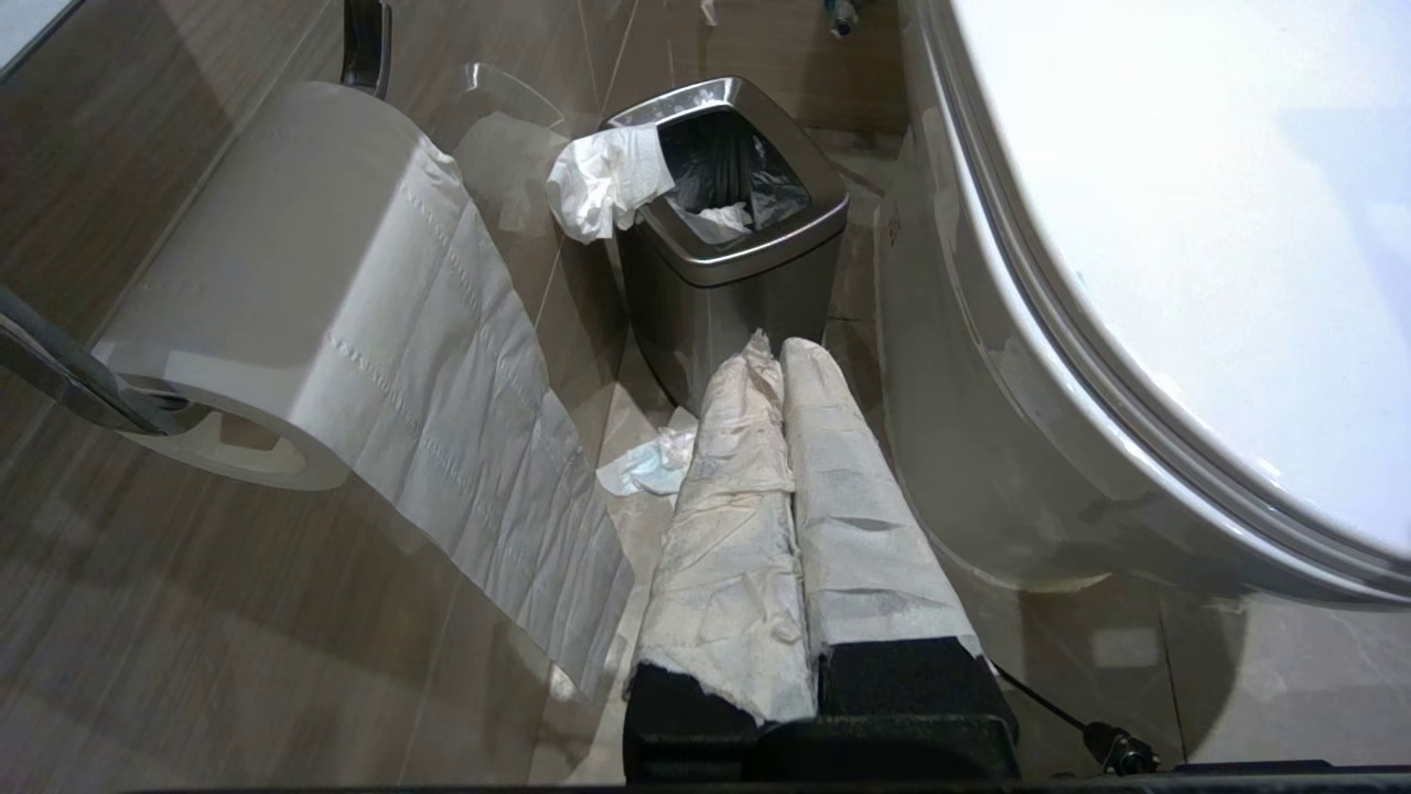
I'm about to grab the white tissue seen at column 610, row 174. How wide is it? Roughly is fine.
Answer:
10 centimetres.
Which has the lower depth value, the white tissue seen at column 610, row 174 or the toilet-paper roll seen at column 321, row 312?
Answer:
The toilet-paper roll.
